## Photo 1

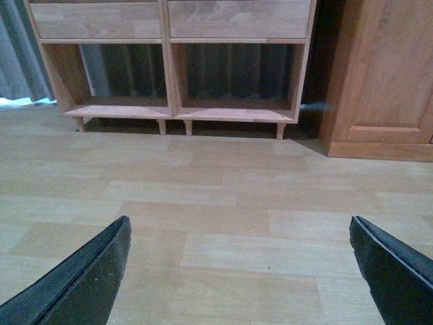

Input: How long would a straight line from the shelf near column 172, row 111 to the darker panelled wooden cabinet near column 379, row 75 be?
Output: ~87.2 centimeters.
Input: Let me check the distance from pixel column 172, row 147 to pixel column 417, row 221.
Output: ~95.4 centimeters.
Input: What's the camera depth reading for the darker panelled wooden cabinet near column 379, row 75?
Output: ~99.9 centimeters.
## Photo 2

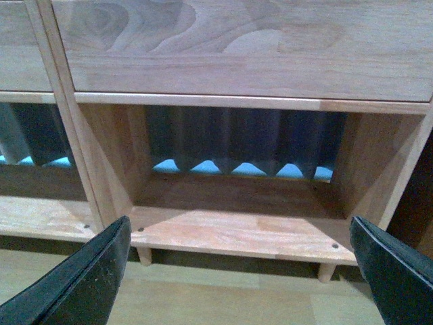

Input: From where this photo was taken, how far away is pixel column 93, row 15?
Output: ~36.9 centimeters.
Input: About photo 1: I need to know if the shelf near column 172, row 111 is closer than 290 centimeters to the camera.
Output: Yes.
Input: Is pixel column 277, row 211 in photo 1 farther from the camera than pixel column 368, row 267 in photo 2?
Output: Yes.
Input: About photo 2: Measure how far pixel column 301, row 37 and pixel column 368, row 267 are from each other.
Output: ~33.6 centimeters.
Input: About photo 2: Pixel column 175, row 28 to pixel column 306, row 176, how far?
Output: ~63.5 centimeters.
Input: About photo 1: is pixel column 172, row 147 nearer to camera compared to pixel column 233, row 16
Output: No.
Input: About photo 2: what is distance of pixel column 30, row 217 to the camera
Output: ~67.3 centimeters.
